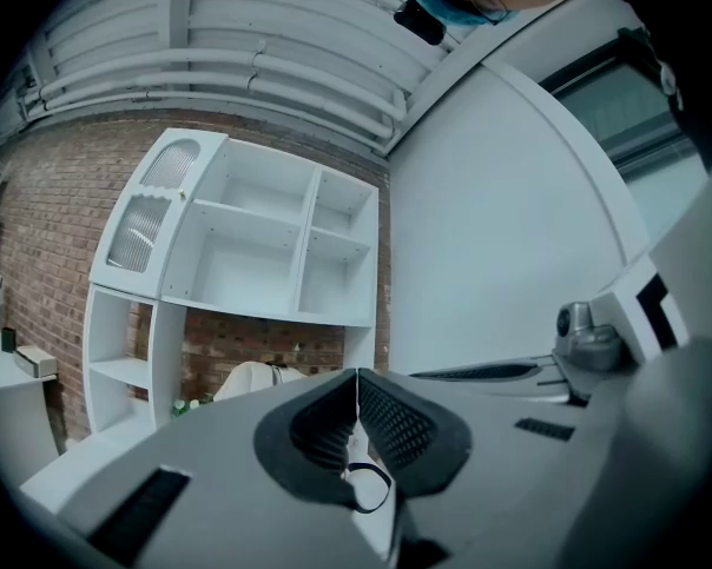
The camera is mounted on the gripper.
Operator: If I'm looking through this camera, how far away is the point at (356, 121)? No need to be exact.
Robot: Somewhere near 92 cm.
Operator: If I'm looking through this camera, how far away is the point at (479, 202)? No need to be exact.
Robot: Somewhere near 64 cm.
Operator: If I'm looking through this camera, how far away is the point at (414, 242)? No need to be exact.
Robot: Somewhere near 98 cm.
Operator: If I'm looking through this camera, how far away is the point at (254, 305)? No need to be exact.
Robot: Somewhere near 68 cm.
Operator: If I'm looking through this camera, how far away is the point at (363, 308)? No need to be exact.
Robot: Somewhere near 70 cm.
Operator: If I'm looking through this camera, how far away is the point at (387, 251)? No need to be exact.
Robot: Somewhere near 116 cm.
